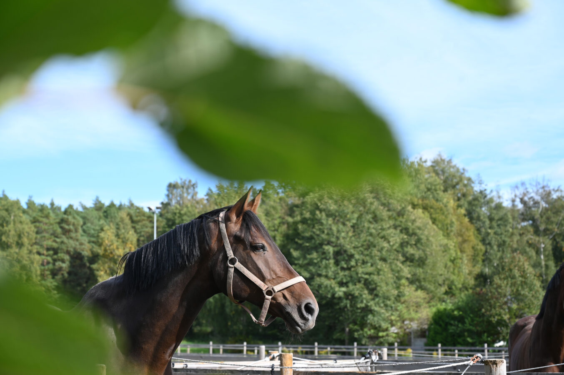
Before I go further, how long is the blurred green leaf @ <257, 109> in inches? 3.0 inches
